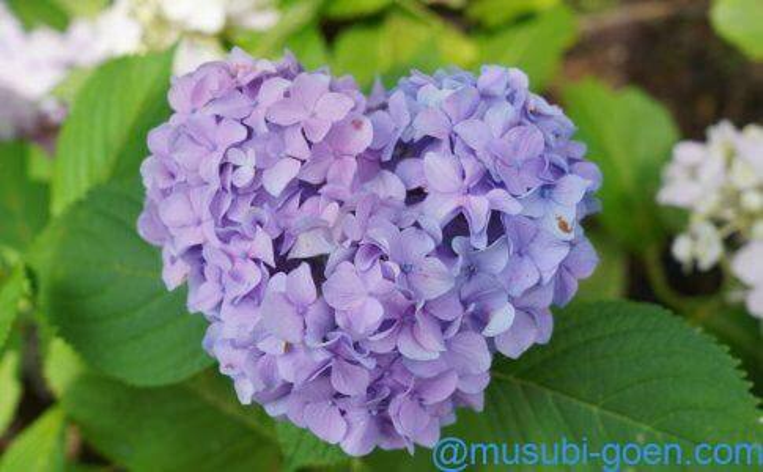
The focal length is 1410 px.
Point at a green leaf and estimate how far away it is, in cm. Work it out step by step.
Pixel: (619, 384)
Edges: (461, 419), (744, 381)
Apparent size = √((744 − 461)² + (419 − 381)²) = 286 px
Actual size ≈ 9.5 cm
Depth = focal length × actual size ÷ apparent size = 1410 × 9.5 ÷ 286 = 46.8 cm
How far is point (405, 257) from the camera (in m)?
0.393
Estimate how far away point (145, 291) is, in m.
0.502
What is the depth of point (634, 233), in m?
0.689
